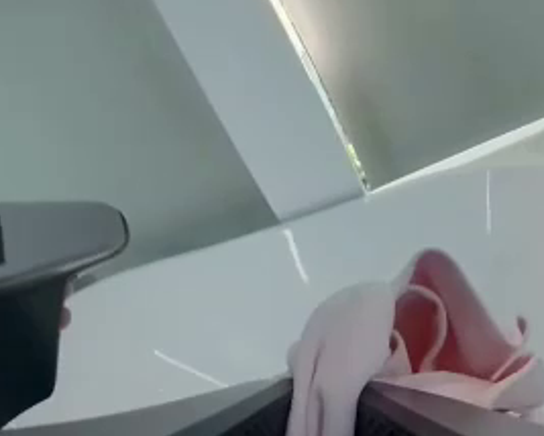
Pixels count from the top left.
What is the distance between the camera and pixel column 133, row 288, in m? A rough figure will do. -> 0.76m.
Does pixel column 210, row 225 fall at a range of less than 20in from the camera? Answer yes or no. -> No.
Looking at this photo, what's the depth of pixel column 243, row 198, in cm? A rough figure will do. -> 87cm.
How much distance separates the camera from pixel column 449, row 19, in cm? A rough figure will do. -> 58cm.
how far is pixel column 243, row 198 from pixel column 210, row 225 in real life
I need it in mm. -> 136mm.
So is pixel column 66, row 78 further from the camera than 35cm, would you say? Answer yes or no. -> Yes.
